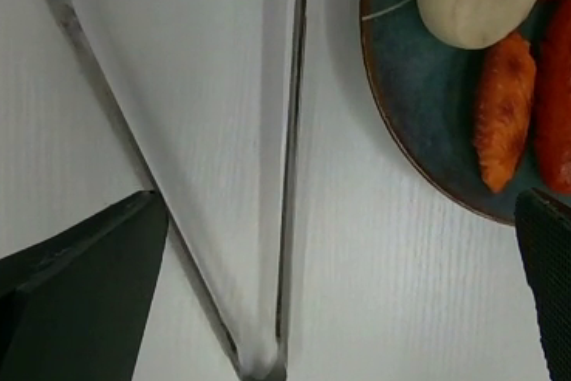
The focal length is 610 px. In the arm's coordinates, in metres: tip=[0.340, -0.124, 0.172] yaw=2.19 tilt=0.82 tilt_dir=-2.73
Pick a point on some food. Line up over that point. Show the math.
Food: pixel (568, 87)
Spot straight below the gripper: (269, 144)
Gap right in the picture ~ 0.139 m
Gap up in the picture ~ 0.028 m
Picture right, in the arm's axes = (cos(yaw), sin(yaw)) = (cos(2.19), sin(2.19)) = (-0.580, 0.814)
Picture up, in the arm's axes = (-sin(yaw), cos(yaw)) = (-0.814, -0.580)
Move = gap right * picture right + gap up * picture up = 0.139 * (-0.580, 0.814) + 0.028 * (-0.814, -0.580) = (-0.103, 0.097) m
Goal = tip + move = (0.340, -0.124) + (-0.103, 0.097) = (0.237, -0.027) m
Length of the move = sqrt((-0.103)**2 + 0.097**2) = 0.141 m
Lined up already (within 0.02 m)? 0.141 >= 0.02, so no
